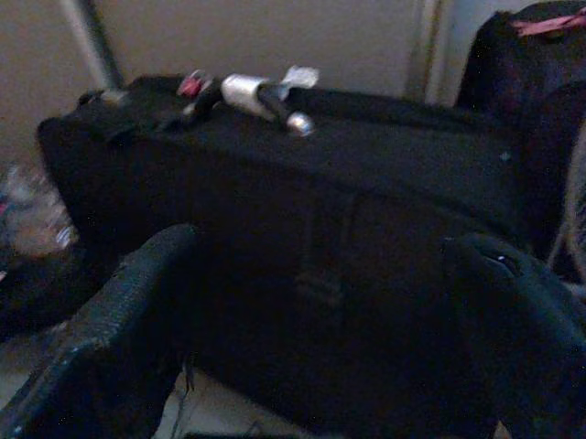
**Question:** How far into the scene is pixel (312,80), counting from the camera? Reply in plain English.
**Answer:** From the lens, pixel (312,80) is about 22.3 in away.

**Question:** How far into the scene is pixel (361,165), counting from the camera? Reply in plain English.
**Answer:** From the lens, pixel (361,165) is about 15.6 in away.

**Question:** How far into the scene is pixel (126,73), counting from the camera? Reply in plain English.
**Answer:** From the lens, pixel (126,73) is about 31.4 in away.

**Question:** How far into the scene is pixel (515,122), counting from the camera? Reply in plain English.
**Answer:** From the lens, pixel (515,122) is about 16.6 in away.

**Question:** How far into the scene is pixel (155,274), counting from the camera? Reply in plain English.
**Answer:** From the lens, pixel (155,274) is about 2.8 in away.

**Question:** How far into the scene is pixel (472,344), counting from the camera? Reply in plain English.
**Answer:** From the lens, pixel (472,344) is about 3.5 in away.

